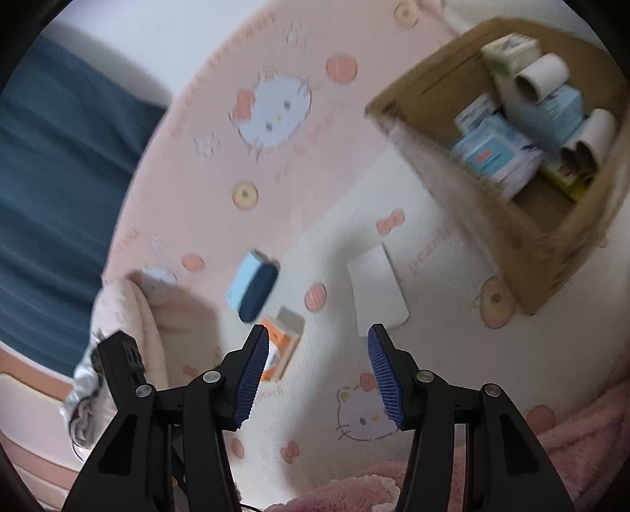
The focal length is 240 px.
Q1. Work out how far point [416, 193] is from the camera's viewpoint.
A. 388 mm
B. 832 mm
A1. A. 388 mm

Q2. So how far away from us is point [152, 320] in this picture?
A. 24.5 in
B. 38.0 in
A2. A. 24.5 in

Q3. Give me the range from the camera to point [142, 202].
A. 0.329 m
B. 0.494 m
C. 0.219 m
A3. B. 0.494 m

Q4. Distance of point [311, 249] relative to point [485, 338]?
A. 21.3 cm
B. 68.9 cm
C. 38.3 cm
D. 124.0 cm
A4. C. 38.3 cm

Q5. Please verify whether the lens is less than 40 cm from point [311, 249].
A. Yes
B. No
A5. B. No

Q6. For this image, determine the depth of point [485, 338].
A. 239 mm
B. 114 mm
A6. A. 239 mm

